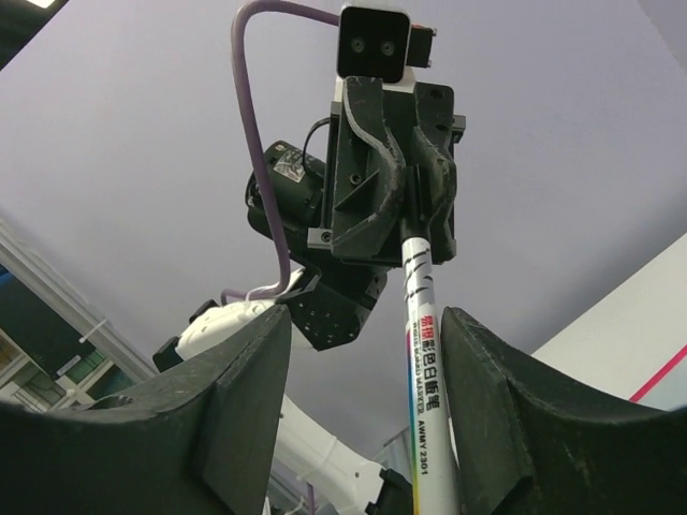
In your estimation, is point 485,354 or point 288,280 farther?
point 288,280

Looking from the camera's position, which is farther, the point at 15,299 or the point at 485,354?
the point at 15,299

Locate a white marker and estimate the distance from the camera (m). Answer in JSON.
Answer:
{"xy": [425, 354], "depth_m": 0.134}

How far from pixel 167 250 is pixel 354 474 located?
48.2cm

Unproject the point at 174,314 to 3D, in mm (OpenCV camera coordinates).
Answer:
(-296, 101, 840)

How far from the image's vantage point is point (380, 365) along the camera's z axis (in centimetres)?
86.6

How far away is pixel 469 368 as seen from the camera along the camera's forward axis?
100mm

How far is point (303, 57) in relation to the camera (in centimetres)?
73.8

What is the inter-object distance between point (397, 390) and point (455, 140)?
682 millimetres

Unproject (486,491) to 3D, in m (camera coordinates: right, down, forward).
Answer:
(0.027, 0.044, 0.085)

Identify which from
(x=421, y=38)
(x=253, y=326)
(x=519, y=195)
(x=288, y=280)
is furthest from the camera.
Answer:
(x=519, y=195)

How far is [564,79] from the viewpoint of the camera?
741mm

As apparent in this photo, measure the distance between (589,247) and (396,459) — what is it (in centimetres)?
52.3

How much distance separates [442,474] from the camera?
112 millimetres

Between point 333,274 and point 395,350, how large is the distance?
0.536 m

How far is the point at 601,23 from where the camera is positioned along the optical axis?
719mm

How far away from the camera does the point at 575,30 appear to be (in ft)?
2.369

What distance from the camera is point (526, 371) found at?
0.087m
